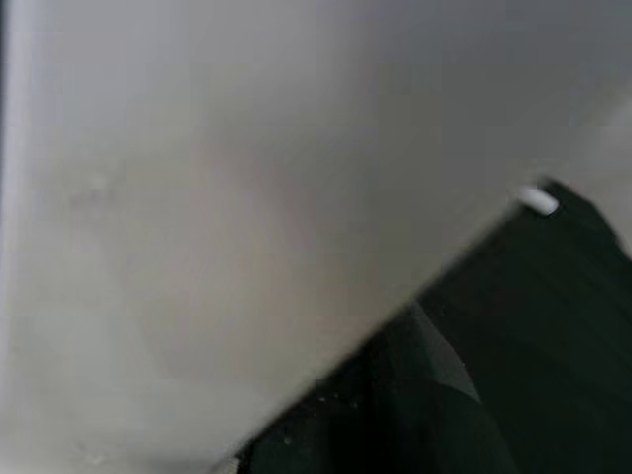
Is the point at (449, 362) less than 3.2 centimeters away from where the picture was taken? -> No
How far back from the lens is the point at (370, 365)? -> Approx. 6.8 centimeters
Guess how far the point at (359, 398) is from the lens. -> Approx. 6.5 centimeters
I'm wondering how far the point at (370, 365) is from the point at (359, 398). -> Approx. 0.6 centimeters
